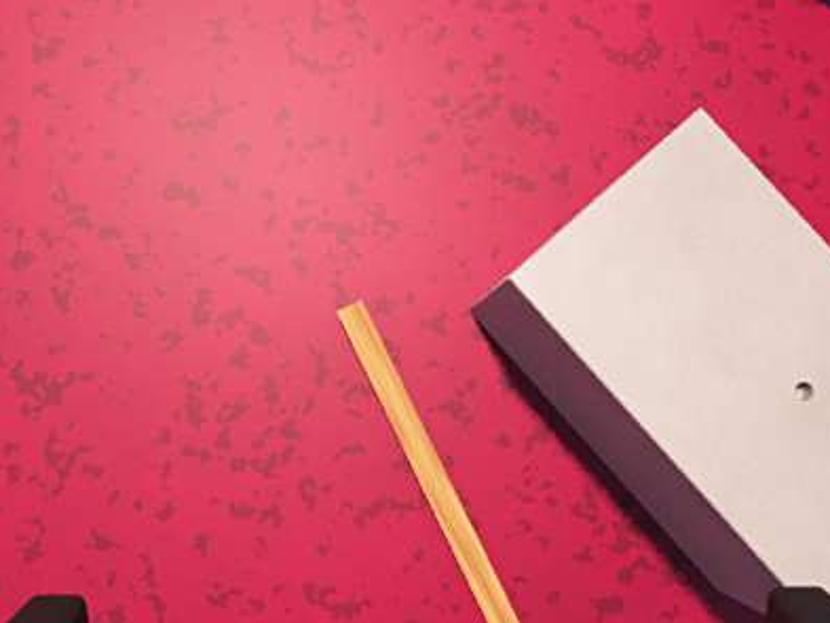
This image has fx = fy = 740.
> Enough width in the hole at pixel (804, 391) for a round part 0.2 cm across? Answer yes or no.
yes
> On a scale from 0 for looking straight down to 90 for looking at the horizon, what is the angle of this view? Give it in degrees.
8
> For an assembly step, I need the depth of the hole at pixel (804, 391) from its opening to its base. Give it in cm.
0.4
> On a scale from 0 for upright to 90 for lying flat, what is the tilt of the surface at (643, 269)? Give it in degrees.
90
